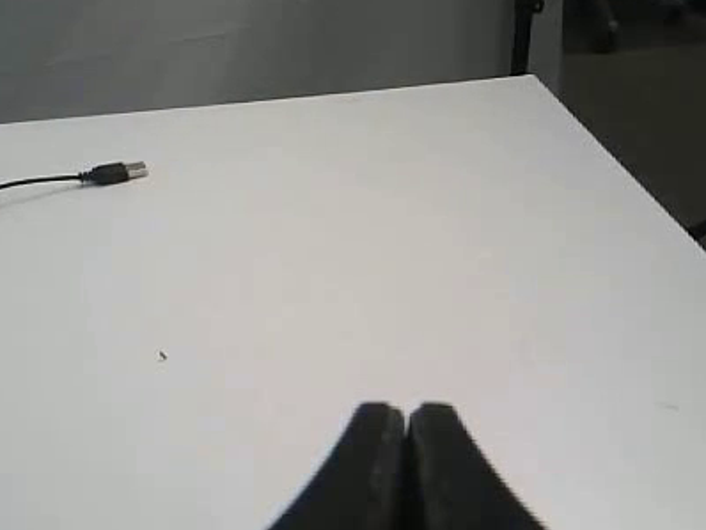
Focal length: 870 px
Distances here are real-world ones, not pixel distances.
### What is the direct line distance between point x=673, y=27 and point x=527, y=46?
about 87.7 in

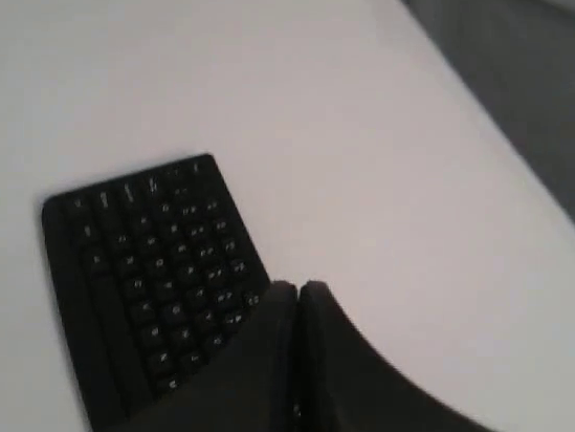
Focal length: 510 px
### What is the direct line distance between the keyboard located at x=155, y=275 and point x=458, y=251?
about 10.8 in

